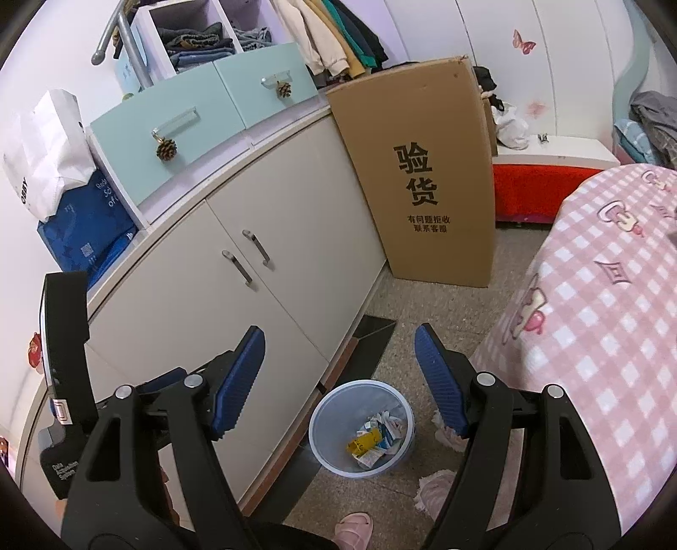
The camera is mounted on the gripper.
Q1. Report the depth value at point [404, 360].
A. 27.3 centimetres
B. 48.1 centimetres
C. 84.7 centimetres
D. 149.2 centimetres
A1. C

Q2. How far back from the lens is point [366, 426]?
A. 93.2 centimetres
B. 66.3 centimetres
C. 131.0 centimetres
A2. B

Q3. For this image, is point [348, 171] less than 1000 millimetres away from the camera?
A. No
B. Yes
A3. B

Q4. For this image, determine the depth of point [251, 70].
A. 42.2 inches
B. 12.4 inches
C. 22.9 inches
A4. C

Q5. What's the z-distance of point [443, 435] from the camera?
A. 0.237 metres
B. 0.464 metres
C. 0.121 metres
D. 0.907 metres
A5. B

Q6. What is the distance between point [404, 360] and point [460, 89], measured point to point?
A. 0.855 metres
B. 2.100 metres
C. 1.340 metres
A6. A

